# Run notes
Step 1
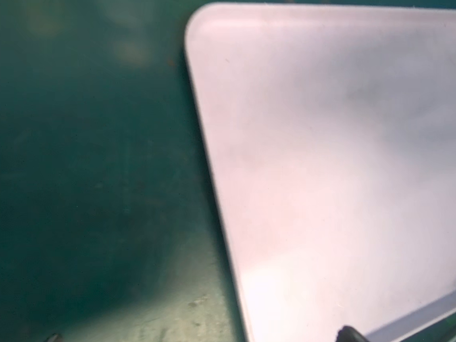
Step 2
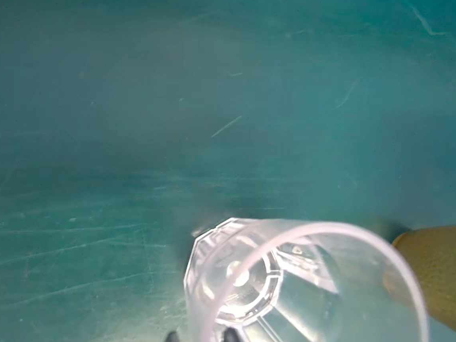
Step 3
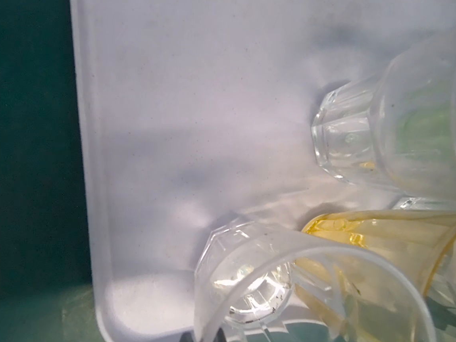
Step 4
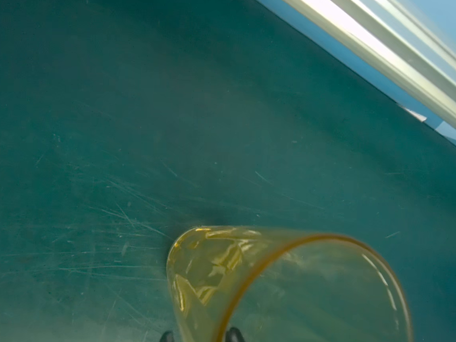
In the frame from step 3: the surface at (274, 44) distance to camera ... 182 millimeters
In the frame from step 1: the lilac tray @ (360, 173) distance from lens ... 253 millimeters
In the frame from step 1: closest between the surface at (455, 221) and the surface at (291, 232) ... the surface at (291, 232)
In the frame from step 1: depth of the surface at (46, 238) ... 144 millimeters
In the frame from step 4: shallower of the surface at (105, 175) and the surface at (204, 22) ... the surface at (105, 175)
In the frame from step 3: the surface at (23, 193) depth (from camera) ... 128 millimeters
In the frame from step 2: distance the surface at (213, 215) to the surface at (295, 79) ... 107 millimeters
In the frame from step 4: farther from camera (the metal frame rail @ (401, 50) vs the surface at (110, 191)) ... the metal frame rail @ (401, 50)
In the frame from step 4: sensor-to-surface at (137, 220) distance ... 199 millimeters
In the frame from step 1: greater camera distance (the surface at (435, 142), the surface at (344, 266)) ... the surface at (435, 142)
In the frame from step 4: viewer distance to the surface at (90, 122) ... 190 millimeters
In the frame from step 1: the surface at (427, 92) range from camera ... 315 millimeters
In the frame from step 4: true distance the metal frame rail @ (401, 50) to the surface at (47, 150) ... 276 millimeters
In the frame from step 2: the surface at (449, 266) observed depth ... 179 millimeters
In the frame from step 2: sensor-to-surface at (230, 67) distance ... 181 millimeters
